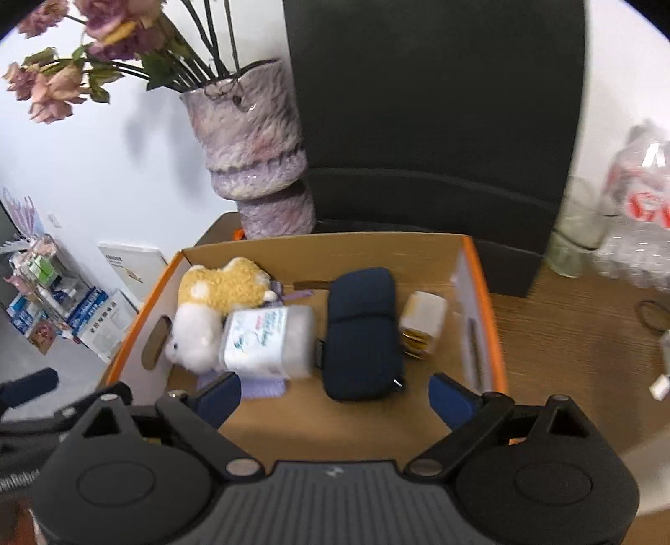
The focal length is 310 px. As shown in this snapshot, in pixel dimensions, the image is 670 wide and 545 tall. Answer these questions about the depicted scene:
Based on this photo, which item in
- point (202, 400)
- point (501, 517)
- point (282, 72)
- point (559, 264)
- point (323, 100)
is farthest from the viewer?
point (559, 264)

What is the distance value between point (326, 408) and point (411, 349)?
9.1 cm

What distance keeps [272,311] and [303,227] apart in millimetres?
162

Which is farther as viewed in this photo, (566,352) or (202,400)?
(566,352)

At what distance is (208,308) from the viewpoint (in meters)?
0.294

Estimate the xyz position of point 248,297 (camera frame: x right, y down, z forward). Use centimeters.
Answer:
(-8.8, -0.5, 30.8)

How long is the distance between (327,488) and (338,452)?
205 millimetres

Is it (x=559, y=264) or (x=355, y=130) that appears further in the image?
(x=559, y=264)

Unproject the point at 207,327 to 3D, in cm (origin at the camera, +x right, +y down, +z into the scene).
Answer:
(-12.3, 2.4, 28.3)

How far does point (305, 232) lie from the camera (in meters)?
0.408

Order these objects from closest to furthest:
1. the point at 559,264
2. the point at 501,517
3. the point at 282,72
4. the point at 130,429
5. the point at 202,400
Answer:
the point at 501,517, the point at 130,429, the point at 202,400, the point at 282,72, the point at 559,264

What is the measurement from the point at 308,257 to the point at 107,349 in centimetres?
132.5

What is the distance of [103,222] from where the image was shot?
76.3 centimetres

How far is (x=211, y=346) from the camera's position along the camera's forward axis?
0.275 m

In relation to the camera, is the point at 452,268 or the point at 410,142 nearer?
the point at 410,142

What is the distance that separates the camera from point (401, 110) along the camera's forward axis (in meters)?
0.222

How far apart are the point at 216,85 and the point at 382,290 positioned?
26.0 cm

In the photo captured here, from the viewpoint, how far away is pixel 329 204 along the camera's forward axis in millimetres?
318

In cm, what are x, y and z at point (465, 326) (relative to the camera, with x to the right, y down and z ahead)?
(12.1, 2.3, 27.3)

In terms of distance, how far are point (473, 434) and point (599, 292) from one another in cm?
37.3

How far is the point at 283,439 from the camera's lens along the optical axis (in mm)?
248

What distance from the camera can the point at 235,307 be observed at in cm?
30.6

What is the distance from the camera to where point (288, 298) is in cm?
34.7
